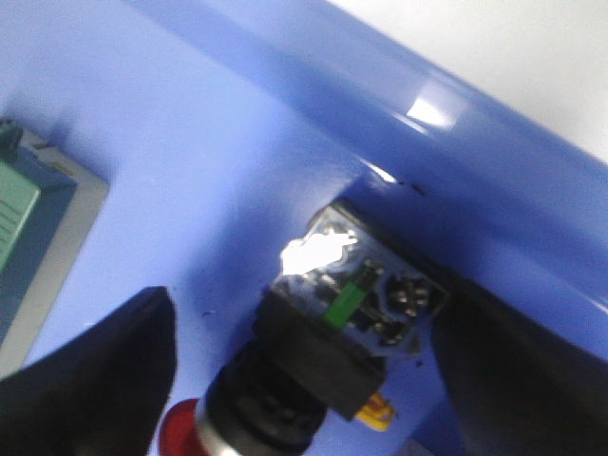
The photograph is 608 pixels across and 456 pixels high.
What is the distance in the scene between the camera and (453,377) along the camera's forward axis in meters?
0.104

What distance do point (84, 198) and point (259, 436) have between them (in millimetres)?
84

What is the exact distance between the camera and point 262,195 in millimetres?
138

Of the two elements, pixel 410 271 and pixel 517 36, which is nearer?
pixel 410 271

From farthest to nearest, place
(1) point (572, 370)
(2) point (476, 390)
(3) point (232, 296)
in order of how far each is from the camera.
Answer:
(3) point (232, 296) > (2) point (476, 390) > (1) point (572, 370)

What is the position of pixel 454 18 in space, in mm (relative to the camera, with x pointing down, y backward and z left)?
(-50, -126, -40)

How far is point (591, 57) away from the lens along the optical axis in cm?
11.9

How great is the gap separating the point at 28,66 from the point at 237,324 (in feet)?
0.350

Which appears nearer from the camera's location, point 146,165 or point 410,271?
point 410,271

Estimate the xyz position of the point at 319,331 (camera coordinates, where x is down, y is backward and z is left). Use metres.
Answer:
(0.028, -0.106, -0.003)

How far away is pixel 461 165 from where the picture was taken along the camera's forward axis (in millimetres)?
101

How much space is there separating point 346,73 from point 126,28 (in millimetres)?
79

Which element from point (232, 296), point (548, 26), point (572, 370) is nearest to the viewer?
point (572, 370)

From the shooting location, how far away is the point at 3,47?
0.502ft

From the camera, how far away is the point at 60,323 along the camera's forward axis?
15.7cm

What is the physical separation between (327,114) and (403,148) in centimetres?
2.3

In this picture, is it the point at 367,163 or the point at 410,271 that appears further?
the point at 367,163

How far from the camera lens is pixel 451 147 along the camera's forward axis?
0.100 meters

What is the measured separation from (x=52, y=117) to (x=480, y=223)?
13.4 centimetres

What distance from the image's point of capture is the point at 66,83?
0.149 m

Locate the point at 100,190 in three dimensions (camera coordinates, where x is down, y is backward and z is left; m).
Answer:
(-0.005, -0.144, 0.063)

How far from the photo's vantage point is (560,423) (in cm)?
7.0

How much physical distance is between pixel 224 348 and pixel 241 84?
0.080m
